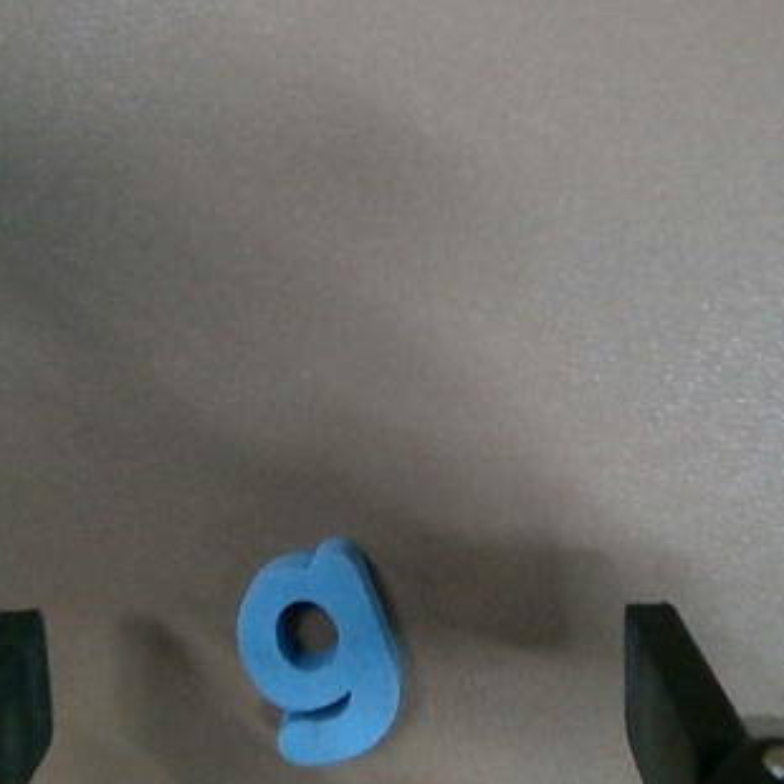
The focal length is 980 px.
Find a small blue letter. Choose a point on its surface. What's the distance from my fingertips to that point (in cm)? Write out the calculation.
Where the fingertips would meet: pixel (338, 621), depth ≈ 16.4 cm
Small blue letter: pixel (337, 691), depth ≈ 16.0 cm
Ahead = object depth − fingertip depth = 16.0 − 16.4 = -0.4 cm
Right of the fingertips ≈ 0.0 cm
Down from the fingertips ≈ 1.0 cm
Straight-line distance = √(ahead² + right² + down²) = √((-0.4)² + 0.0² + 1.0²) = 1.1 cm
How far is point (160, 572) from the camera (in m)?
0.169
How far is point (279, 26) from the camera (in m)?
0.171
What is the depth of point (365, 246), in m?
0.169
